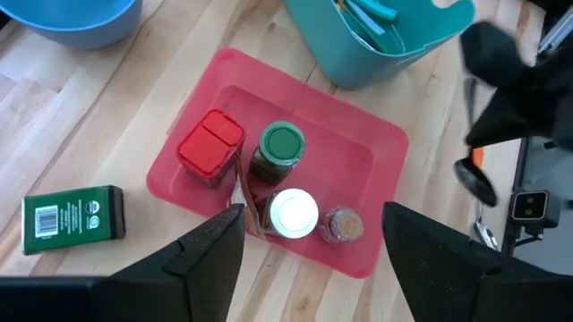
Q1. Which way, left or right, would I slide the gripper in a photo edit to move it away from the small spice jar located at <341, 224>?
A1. Left.

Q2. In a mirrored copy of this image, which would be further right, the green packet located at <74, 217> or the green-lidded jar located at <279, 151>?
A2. The green packet.

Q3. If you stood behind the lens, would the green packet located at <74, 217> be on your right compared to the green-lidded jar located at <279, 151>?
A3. No.

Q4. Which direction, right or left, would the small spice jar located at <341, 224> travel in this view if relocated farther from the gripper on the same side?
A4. Right.

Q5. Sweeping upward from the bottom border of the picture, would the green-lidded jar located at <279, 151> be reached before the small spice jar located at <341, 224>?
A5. No.

